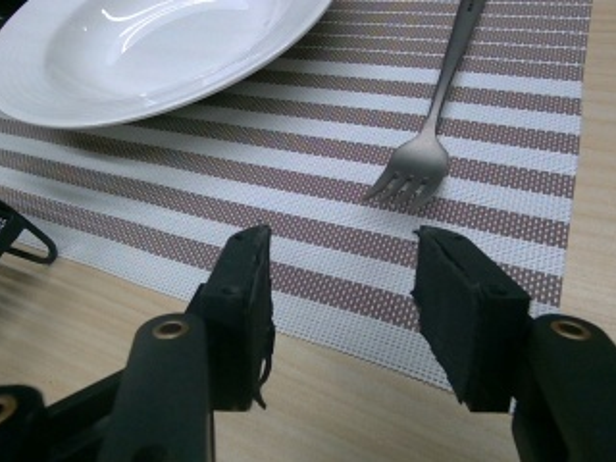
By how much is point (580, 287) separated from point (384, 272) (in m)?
0.064

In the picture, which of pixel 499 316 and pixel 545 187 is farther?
pixel 545 187

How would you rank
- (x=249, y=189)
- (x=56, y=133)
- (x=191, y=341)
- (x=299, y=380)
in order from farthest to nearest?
(x=56, y=133) → (x=249, y=189) → (x=299, y=380) → (x=191, y=341)

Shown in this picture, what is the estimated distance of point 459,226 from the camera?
0.518 feet

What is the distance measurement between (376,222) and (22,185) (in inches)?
7.47

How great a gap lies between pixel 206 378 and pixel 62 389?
12.6cm

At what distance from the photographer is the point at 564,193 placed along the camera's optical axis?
0.515 ft

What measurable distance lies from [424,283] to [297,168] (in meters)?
0.109

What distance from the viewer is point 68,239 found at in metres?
0.193

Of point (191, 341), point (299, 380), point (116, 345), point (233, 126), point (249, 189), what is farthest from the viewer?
point (233, 126)

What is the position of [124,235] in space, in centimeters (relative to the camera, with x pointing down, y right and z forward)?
(0.2, -8.3, 18.8)

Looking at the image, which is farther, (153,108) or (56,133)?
(56,133)

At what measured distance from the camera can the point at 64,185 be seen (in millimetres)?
215

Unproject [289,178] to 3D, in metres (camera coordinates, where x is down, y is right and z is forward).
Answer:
(-0.024, -0.008, 0.188)

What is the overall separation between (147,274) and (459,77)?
17.1cm

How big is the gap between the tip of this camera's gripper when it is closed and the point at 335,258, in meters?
0.048

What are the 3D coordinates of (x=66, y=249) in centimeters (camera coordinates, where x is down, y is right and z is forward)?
(0.8, -11.0, 19.0)

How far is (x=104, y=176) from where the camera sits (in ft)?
0.700

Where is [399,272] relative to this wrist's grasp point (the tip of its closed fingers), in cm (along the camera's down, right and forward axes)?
(0.9, 2.5, 4.0)

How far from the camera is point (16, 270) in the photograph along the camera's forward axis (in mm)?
189

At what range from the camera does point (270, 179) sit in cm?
19.0

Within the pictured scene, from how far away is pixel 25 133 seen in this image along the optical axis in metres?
0.249

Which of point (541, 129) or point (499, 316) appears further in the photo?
point (541, 129)

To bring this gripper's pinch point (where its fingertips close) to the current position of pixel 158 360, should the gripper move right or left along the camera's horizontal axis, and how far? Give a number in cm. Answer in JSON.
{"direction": "left", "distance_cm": 3.0}

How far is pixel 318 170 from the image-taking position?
0.615 ft

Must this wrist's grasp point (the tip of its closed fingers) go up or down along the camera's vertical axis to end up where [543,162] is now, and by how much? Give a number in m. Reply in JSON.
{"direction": "up", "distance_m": 0.034}

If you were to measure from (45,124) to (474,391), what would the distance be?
19.8 cm
